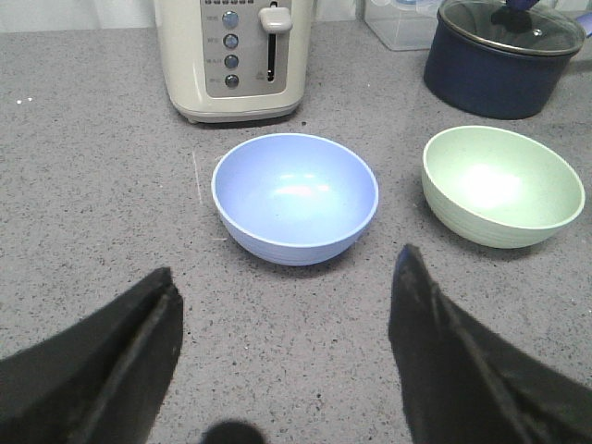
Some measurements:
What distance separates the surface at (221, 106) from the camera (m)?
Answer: 0.469
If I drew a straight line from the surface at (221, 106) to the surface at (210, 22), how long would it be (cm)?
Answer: 8.7
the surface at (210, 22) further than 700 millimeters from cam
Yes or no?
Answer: No.
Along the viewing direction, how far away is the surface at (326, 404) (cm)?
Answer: 29.3
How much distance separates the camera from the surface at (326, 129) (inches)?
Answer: 20.1
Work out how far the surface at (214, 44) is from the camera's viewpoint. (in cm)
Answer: 42.3
